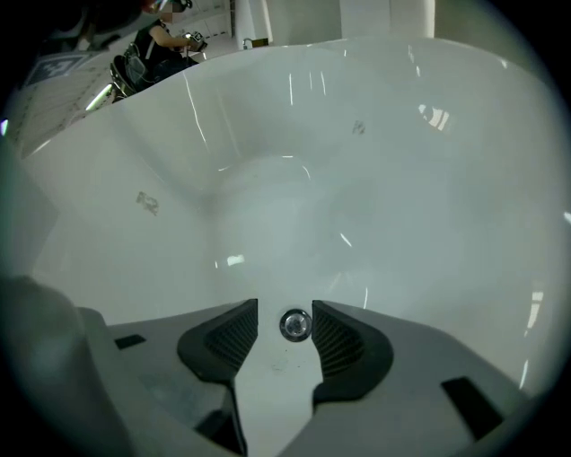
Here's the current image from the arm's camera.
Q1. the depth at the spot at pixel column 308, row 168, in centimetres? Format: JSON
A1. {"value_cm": 43.9}

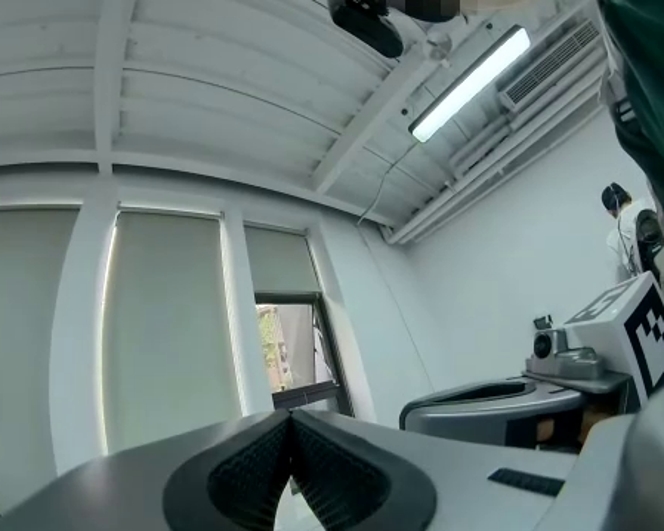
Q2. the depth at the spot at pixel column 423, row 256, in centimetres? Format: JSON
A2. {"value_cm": 275.8}

